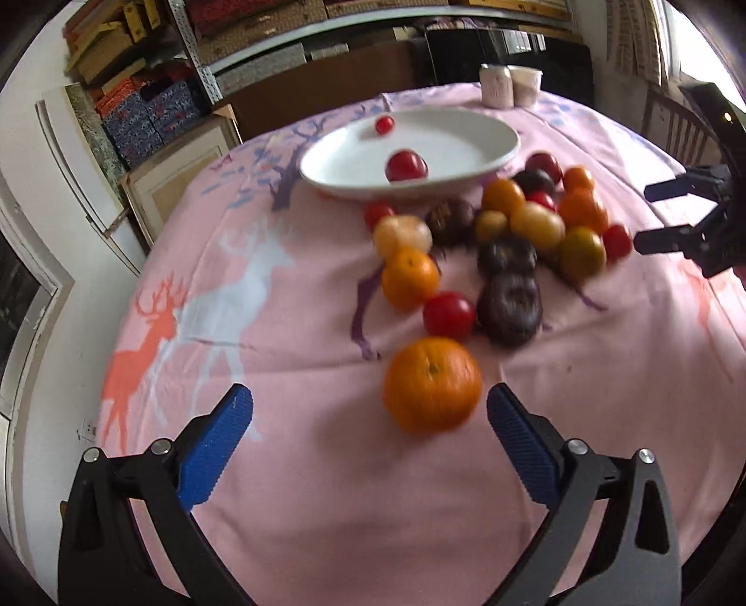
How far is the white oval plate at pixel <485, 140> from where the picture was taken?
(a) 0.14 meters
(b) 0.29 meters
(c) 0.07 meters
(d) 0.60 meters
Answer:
b
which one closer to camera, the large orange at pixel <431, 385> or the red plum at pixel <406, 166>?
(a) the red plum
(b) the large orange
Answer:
b
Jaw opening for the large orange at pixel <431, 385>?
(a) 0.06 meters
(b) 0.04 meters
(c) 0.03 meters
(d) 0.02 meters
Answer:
b
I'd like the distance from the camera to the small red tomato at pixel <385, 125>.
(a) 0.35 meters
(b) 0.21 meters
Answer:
a
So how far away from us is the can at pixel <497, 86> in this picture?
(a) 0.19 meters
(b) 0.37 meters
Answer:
b
